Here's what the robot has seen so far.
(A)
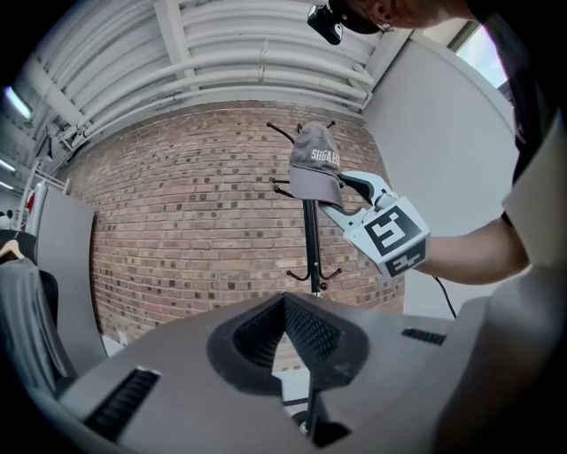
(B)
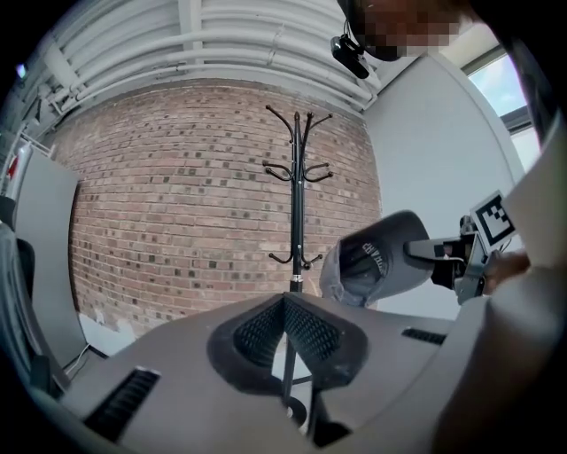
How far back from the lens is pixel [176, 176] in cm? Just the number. 67
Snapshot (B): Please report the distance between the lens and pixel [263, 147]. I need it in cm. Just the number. 85
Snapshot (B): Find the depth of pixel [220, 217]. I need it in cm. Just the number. 73
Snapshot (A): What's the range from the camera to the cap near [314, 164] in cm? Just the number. 28
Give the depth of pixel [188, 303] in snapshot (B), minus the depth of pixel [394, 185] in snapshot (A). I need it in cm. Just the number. -40
